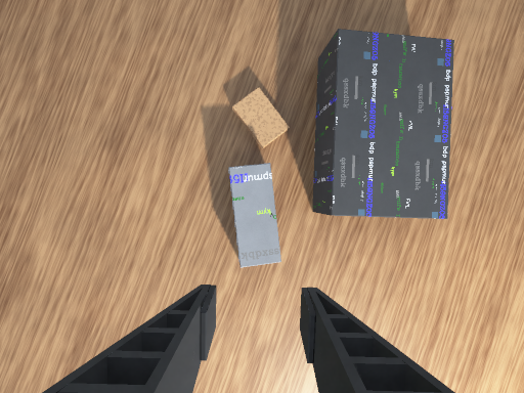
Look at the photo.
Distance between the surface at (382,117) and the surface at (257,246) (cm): 16 cm
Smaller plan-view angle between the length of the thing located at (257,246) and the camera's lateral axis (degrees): 84°
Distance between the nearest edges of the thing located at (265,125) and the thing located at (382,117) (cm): 3 cm
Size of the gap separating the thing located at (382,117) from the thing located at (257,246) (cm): 4 cm
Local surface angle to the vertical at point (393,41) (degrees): 90°
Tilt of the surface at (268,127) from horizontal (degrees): 0°
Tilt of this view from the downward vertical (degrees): 6°
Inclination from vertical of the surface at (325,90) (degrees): 0°
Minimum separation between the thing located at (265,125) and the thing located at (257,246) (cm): 2 cm
